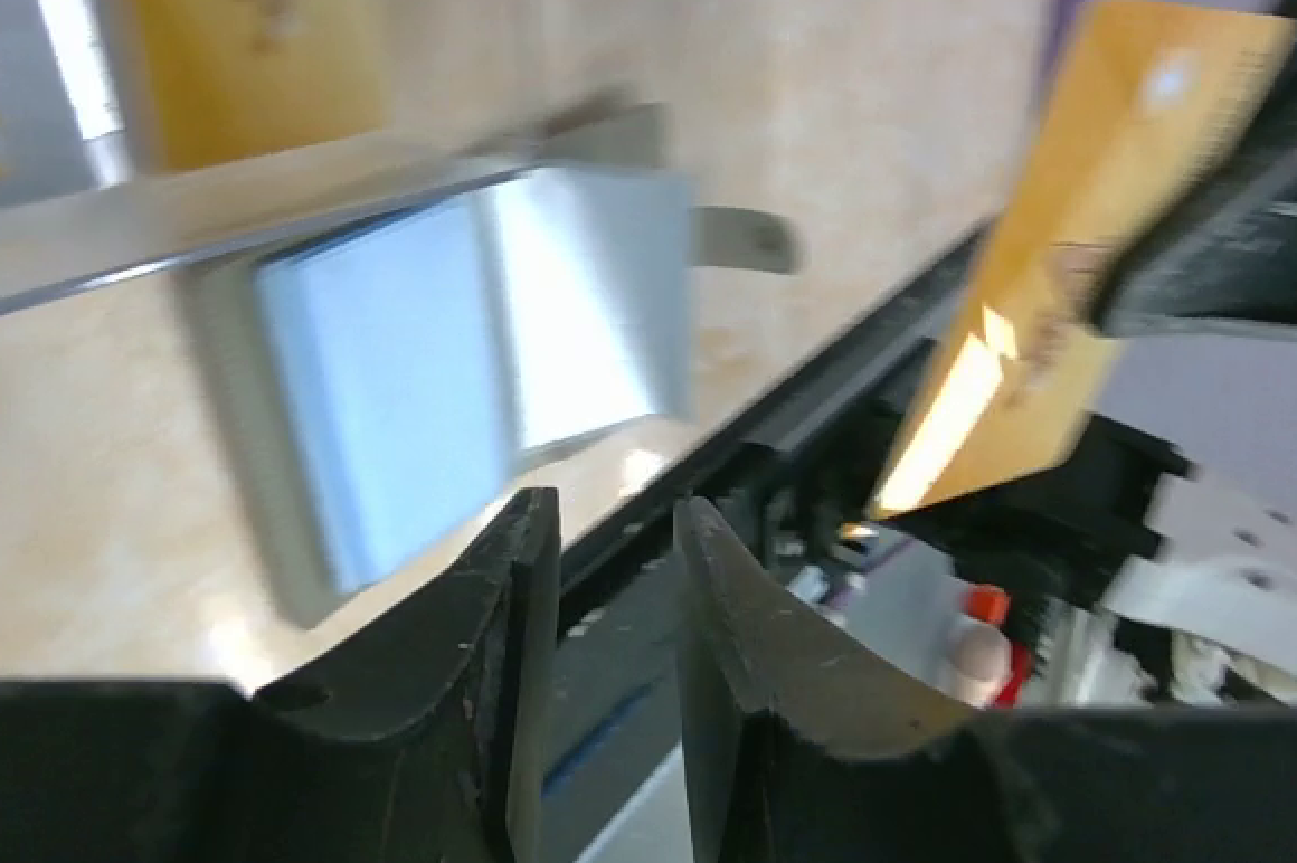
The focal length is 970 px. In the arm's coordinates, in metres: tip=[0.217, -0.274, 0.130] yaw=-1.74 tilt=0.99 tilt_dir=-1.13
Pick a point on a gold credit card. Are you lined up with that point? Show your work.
Gold credit card: pixel (1168, 65)
Spot straight below the gripper: (201, 362)
Offset right in the picture: about 0.060 m
Offset up in the picture: about 0.066 m
Picture right, in the arm's axes = (cos(yaw), sin(yaw)) = (cos(-1.74), sin(-1.74)) = (-0.168, -0.986)
Picture up, in the arm's axes = (-sin(yaw), cos(yaw)) = (0.986, -0.168)
Move = offset right * picture right + offset up * picture up = 0.060 * (-0.168, -0.986) + 0.066 * (0.986, -0.168) = (0.055, -0.070) m
Target = tip + move = (0.217, -0.274) + (0.055, -0.070) = (0.272, -0.344) m
Length of the move = sqrt(0.055^2 + (-0.070)^2) = 0.089 m
Lined up (within 0.02 m)? 0.089 >= 0.02, so no
